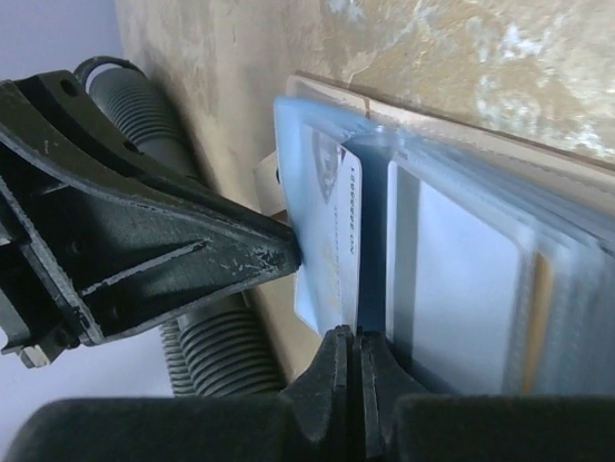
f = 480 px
From the camera's viewpoint, the closer of point column 329, row 357 and point column 517, row 165 is point column 517, row 165.
From the camera's viewpoint, the closer of point column 81, row 164 and point column 239, row 364 is point column 81, row 164.
From the camera's viewpoint, the closer of point column 579, row 400 and point column 175, row 237 is point column 579, row 400.
Looking through the camera, point column 48, row 220 is about one hundred seventy-eight millimetres away.
The direct distance between point column 329, row 357 and point column 175, row 237 works out to eighty-eight millimetres.
